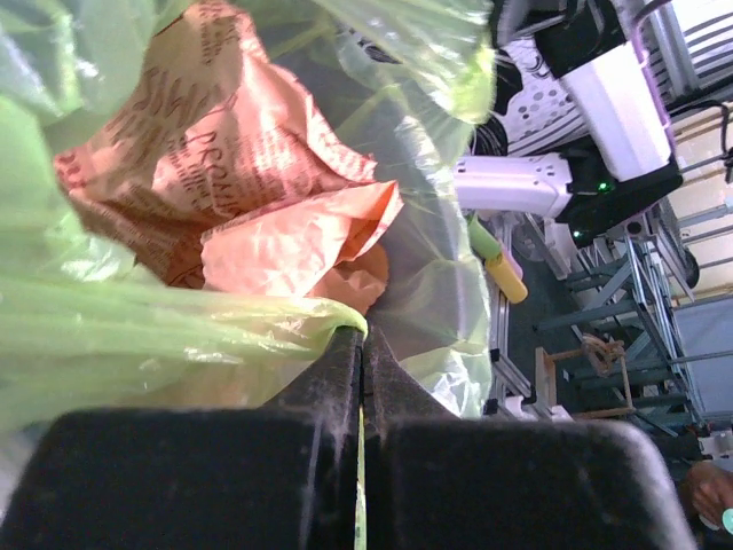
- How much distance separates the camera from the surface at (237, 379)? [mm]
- 127 mm.
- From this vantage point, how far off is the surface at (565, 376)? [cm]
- 402.4 cm.
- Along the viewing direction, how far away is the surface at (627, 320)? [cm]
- 401.6 cm.
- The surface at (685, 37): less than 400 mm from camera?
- No.
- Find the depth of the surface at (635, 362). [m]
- 3.946 m.
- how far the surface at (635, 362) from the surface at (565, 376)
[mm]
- 621 mm.
